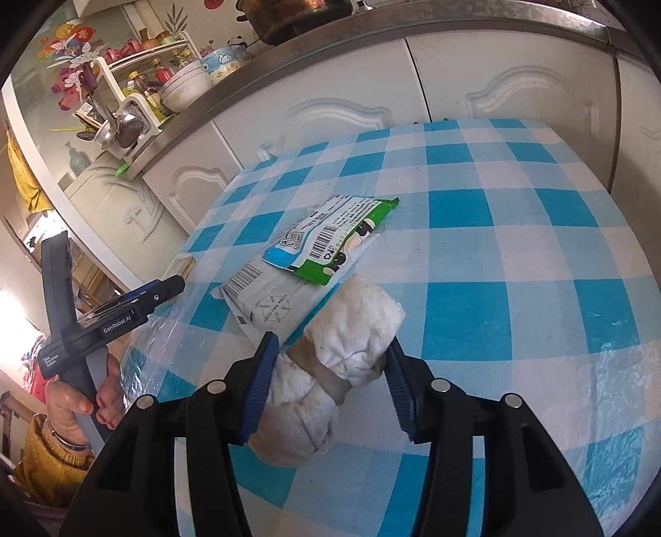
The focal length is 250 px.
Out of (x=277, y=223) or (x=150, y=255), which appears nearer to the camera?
(x=277, y=223)

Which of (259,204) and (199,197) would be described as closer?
(259,204)

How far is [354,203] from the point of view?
22.6cm

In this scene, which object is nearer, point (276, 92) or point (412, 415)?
point (412, 415)

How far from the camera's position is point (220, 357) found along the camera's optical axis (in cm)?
19.2

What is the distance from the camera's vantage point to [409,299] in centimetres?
16.5

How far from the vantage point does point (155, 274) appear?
75.4 centimetres

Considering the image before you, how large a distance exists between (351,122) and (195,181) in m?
0.45

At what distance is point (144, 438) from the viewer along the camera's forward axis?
4.5 cm

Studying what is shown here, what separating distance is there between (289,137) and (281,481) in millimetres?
509

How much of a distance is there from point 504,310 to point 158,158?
794 millimetres

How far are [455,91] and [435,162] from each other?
0.581 feet

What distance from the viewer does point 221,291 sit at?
206mm

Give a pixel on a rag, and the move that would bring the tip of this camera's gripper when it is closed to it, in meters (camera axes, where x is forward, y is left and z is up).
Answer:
(331, 364), offset (-0.027, 0.002, -0.001)

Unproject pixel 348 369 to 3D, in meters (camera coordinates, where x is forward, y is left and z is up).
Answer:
(0.102, -0.007, -0.041)

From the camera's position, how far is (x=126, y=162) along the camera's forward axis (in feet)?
1.80

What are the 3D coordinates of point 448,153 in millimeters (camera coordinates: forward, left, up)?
(262, -142, 146)

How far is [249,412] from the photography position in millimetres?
71
